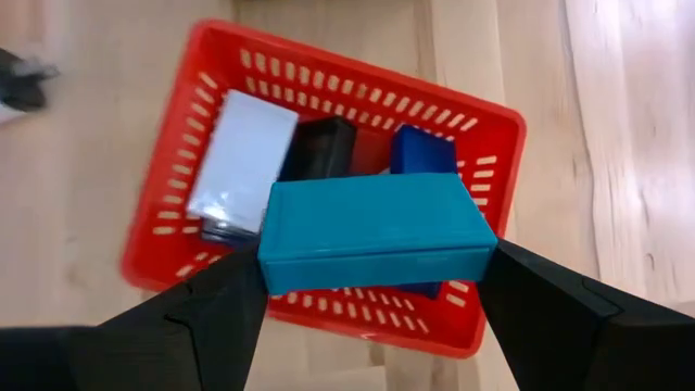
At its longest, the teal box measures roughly 2.4 inches.
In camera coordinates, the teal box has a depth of 3.8 inches.
